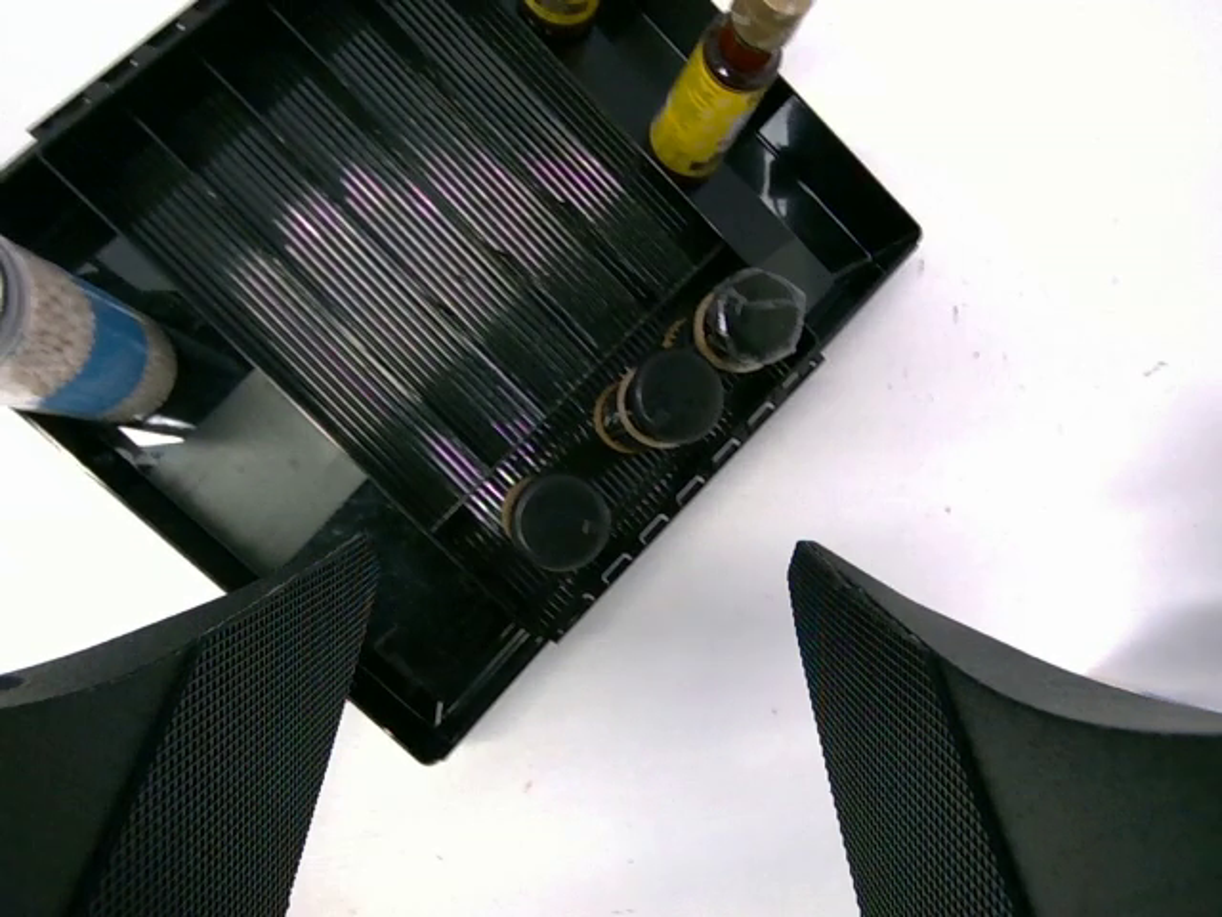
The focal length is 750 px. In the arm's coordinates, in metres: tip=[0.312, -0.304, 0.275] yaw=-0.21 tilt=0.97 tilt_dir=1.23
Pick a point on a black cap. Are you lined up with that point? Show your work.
Black cap: pixel (558, 520)
Spot straight below the gripper: (522, 534)
Offset right in the image ≈ 0.015 m
Offset up in the image ≈ 0.006 m
Image right, in the arm's axes = (cos(yaw), sin(yaw)) = (cos(-0.21), sin(-0.21)) = (0.978, -0.208)
Image up, in the arm's axes = (-sin(yaw), cos(yaw)) = (0.208, 0.978)
Move = offset right × image right + offset up × image up = 0.015 × (0.978, -0.208) + 0.006 × (0.208, 0.978) = (0.016, 0.003) m
Goal = tip + move = (0.312, -0.304) + (0.016, 0.003) = (0.328, -0.301) m
Distance to move = √(0.016² + 0.003²) = 0.016 m
Lined up (within 0.02 m)? 0.016 < 0.02, so yes
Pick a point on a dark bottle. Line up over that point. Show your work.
Dark bottle: pixel (663, 405)
Spot straight below the gripper: (522, 534)
Offset right in the image ≈ 0.057 m
Offset up in the image ≈ 0.054 m
Image right, in the arm's axes = (cos(yaw), sin(yaw)) = (cos(-0.21), sin(-0.21)) = (0.978, -0.208)
Image up, in the arm's axes = (-sin(yaw), cos(yaw)) = (0.208, 0.978)
Move = offset right × image right + offset up × image up = 0.057 × (0.978, -0.208) + 0.054 × (0.208, 0.978) = (0.067, 0.041) m
Goal = tip + move = (0.312, -0.304) + (0.067, 0.041) = (0.379, -0.263) m
Distance to move = √(0.067² + 0.041²) = 0.079 m
Lined up before moving (within 0.02 m)? 0.079 ≥ 0.02, so no
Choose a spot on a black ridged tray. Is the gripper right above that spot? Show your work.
Black ridged tray: pixel (396, 205)
Spot straight below the gripper: (522, 534)
Offset right in the image ≈ -0.064 m
Offset up in the image ≈ 0.171 m
Image right, in the arm's axes = (cos(yaw), sin(yaw)) = (cos(-0.21), sin(-0.21)) = (0.978, -0.208)
Image up, in the arm's axes = (-sin(yaw), cos(yaw)) = (0.208, 0.978)
Move = offset right × image right + offset up × image up = -0.064 × (0.978, -0.208) + 0.171 × (0.208, 0.978) = (-0.027, 0.181) m
Goal = tip + move = (0.312, -0.304) + (-0.027, 0.181) = (0.285, -0.123) m
Distance to move = √((-0.027)² + 0.181²) = 0.183 m
Lined up (within 0.02 m)? 0.183 ≥ 0.02, so no
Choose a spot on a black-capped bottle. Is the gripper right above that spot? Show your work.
Black-capped bottle: pixel (745, 325)
Spot straight below the gripper: (522, 534)
Offset right in the image ≈ 0.092 m
Offset up in the image ≈ 0.090 m
Image right, in the arm's axes = (cos(yaw), sin(yaw)) = (cos(-0.21), sin(-0.21)) = (0.978, -0.208)
Image up, in the arm's axes = (-sin(yaw), cos(yaw)) = (0.208, 0.978)
Move = offset right × image right + offset up × image up = 0.092 × (0.978, -0.208) + 0.090 × (0.208, 0.978) = (0.109, 0.069) m
Goal = tip + move = (0.312, -0.304) + (0.109, 0.069) = (0.421, -0.235) m
Distance to move = √(0.109² + 0.069²) = 0.129 m
Lined up (within 0.02 m)? 0.129 ≥ 0.02, so no
